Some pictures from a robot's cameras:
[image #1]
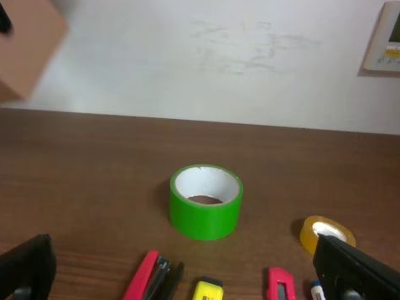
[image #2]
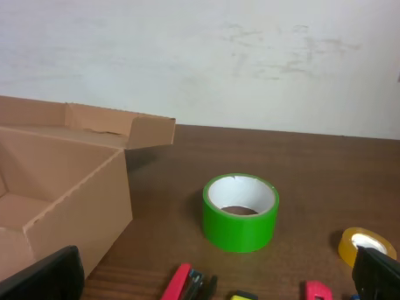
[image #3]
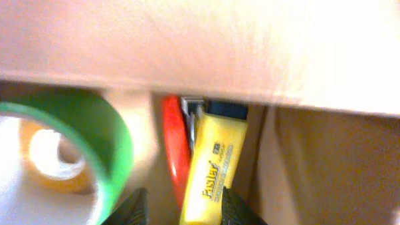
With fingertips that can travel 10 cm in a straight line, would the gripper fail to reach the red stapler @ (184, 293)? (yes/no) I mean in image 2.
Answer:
yes
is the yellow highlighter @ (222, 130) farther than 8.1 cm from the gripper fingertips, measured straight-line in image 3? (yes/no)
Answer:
no
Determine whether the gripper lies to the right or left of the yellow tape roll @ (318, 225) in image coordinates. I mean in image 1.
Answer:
left
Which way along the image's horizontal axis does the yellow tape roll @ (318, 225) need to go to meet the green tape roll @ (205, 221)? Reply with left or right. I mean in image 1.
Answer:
left
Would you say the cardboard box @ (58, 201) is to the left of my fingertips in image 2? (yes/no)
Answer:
yes
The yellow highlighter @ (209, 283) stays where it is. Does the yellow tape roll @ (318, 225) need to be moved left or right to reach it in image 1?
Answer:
left
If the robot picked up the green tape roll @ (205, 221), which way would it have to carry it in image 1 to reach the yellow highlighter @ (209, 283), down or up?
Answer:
down
